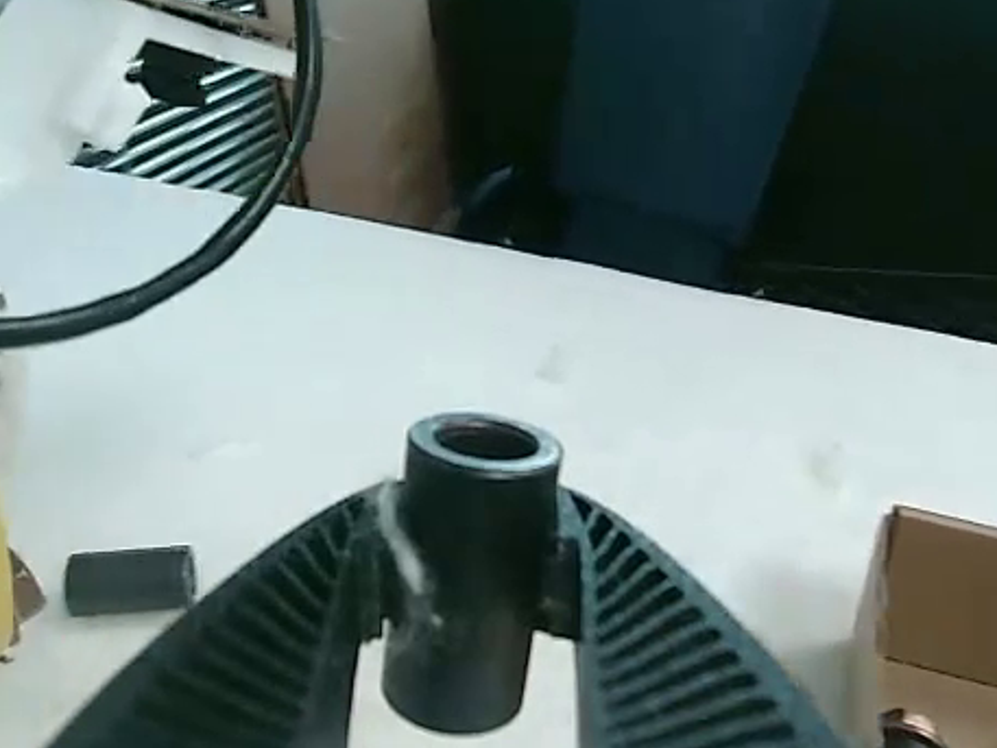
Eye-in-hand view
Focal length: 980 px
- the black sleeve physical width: 21 millimetres
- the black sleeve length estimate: 42 millimetres
